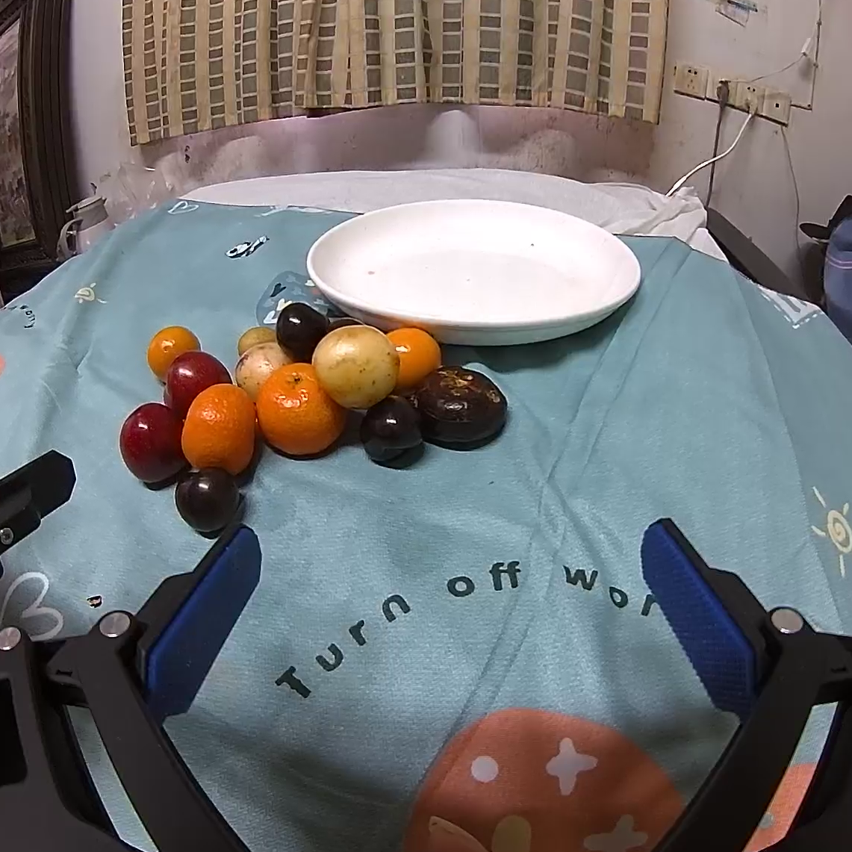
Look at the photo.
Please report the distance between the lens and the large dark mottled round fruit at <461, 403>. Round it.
22 centimetres from the camera.
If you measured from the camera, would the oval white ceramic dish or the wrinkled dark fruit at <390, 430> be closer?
The nearer one is the wrinkled dark fruit.
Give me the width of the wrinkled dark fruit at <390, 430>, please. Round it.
3 centimetres, roughly.
